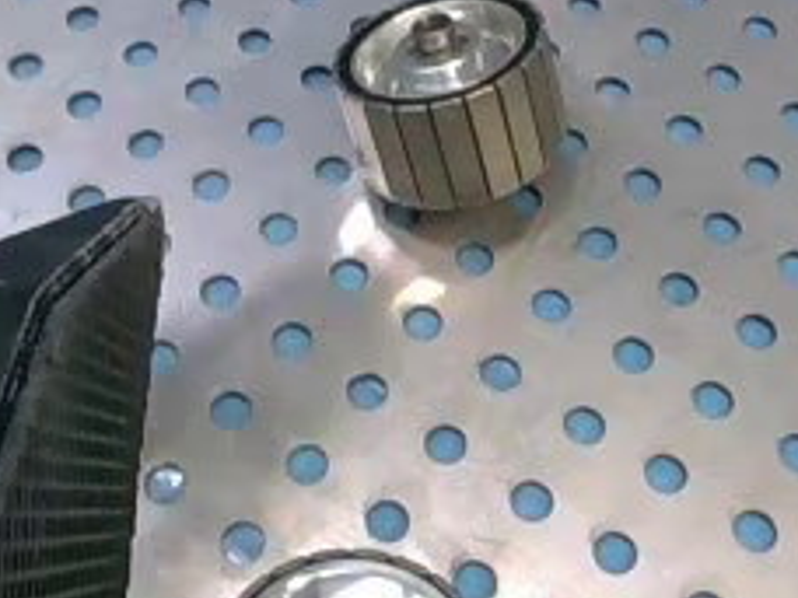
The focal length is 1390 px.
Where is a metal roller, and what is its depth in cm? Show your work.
Position in the image: (446, 78)
Edges: (351, 131), (559, 70)
Size in the image = √((559 - 351)² + (131 - 70)²) = 217 px
True size ≈ 3.5 cm
Distance = focal length × true size / size in the image = 1390 × 3.5 / 217 = 22.4 cm
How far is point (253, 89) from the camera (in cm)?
25.8
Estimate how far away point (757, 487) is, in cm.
20.9
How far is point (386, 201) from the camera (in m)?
0.242
